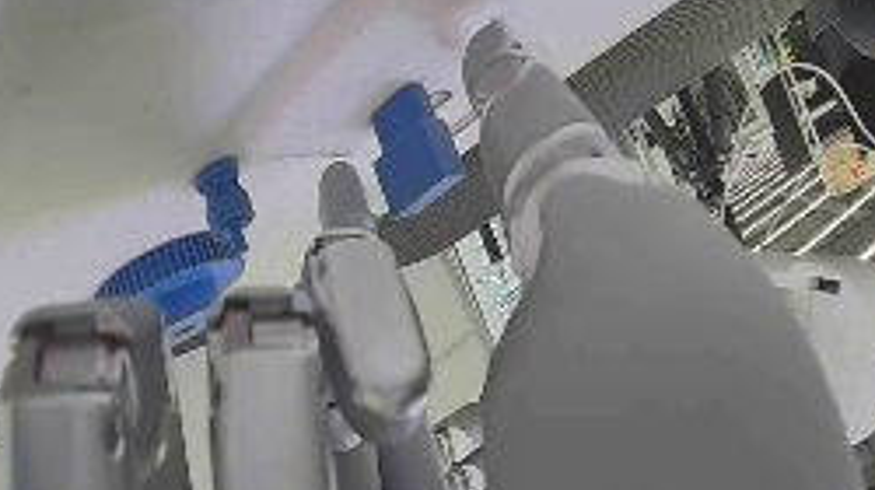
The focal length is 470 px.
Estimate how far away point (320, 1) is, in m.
0.091
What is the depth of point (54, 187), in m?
0.083
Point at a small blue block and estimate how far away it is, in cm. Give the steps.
Position in the image: (418, 162)
Edge pixels: (375, 167), (447, 131)
Size in pixels = sqrt((447 - 375)**2 + (167 - 131)**2) = 80 px
True size ~ 2.3 cm
Depth = focal length * true size / size in pixels = 470 * 2.3 / 80 = 13.5 cm
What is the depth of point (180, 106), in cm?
9.3
